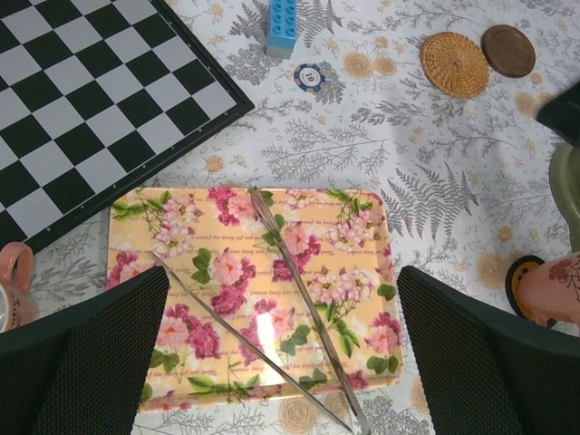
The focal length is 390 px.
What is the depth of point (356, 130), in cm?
48.9
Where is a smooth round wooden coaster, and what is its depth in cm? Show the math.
Position in the image: (507, 49)
Edge pixels: (487, 30), (529, 72)
Apparent size = √((529 − 487)² + (72 − 30)²) = 59 px
True size ≈ 8.9 cm
Depth = focal length × true size ÷ apparent size = 390 × 8.9 ÷ 59 = 58.8 cm
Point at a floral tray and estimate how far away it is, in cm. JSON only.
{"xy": [196, 226], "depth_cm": 41.0}
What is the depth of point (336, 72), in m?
0.51
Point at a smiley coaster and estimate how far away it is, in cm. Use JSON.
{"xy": [526, 263], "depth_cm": 49.3}
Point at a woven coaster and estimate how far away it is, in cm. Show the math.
Position in the image: (455, 63)
Edge pixels: (438, 32), (471, 97)
Apparent size = √((471 − 438)² + (97 − 32)²) = 73 px
True size ≈ 10.7 cm
Depth = focal length × true size ÷ apparent size = 390 × 10.7 ÷ 73 = 57.2 cm
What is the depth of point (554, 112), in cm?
31.5
